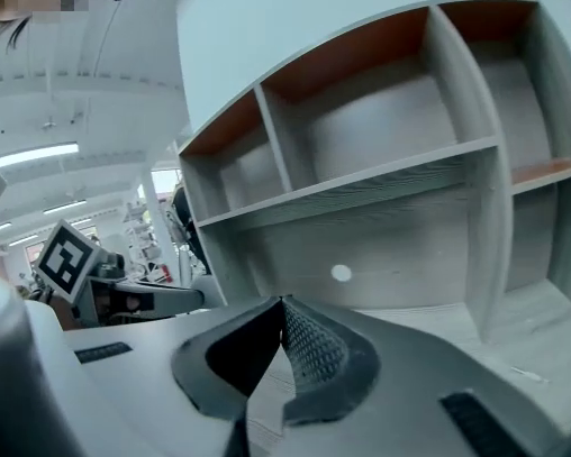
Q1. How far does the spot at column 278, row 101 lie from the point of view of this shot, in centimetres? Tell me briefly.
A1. 27.7 centimeters.

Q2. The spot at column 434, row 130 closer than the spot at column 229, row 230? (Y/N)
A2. Y

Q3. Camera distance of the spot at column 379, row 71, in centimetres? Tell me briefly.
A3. Estimated at 23.1 centimeters.

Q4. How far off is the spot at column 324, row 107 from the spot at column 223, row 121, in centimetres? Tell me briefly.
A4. roughly 22.8 centimeters

